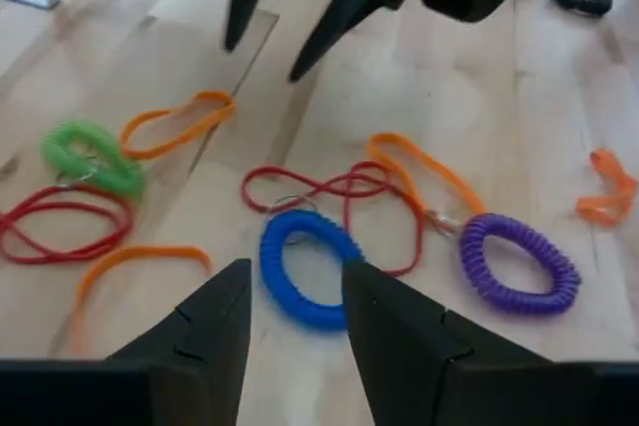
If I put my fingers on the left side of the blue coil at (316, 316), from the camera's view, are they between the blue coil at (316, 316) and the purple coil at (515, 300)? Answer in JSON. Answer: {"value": "no"}
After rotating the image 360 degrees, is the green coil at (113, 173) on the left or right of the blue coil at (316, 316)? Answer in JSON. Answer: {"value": "left"}
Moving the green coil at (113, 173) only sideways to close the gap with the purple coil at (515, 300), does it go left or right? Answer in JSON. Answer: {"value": "right"}
